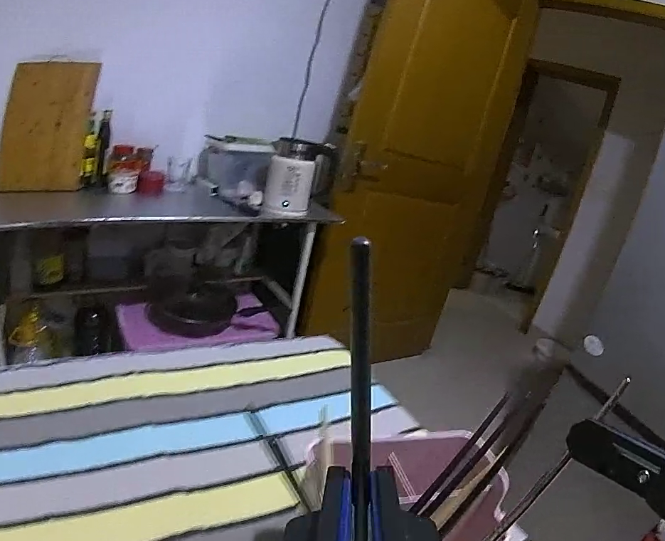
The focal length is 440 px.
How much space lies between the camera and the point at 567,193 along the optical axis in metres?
3.639

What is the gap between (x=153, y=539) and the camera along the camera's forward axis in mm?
304

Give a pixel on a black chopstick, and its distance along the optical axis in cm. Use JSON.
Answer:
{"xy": [360, 366], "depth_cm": 9.6}

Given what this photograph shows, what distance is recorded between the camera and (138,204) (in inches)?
47.78

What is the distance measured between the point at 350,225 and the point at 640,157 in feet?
6.599

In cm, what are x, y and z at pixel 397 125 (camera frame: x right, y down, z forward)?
(22.6, -54.2, 154.5)

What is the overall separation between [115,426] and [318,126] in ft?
5.169

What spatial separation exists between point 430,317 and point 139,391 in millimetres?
1832

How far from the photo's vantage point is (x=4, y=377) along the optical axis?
440mm

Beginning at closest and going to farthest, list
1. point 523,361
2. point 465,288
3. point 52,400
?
point 52,400 < point 523,361 < point 465,288

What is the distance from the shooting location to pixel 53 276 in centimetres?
126.3

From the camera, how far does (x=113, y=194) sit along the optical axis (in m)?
1.278

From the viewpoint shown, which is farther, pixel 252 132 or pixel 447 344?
pixel 447 344

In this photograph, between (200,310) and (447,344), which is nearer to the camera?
(200,310)

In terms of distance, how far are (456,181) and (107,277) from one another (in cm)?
144.5

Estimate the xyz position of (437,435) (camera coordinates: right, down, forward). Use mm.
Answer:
(84, 129, 323)

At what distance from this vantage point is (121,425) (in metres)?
0.427

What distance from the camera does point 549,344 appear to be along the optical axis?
2667 mm
